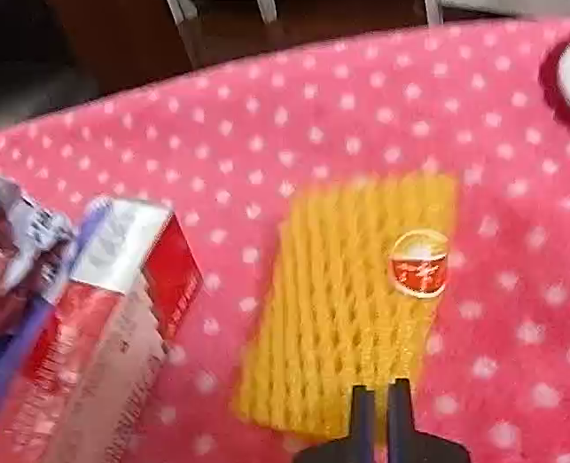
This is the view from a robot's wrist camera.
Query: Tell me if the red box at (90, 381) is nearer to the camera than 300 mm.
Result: yes
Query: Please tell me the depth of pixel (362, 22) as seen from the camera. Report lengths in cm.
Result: 135.8 cm
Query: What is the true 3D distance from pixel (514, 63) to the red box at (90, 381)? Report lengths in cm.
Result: 20.2 cm
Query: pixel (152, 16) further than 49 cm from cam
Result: yes
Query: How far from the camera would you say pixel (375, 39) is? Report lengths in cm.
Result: 24.8 cm
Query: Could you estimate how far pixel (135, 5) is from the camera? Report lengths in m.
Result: 0.760 m
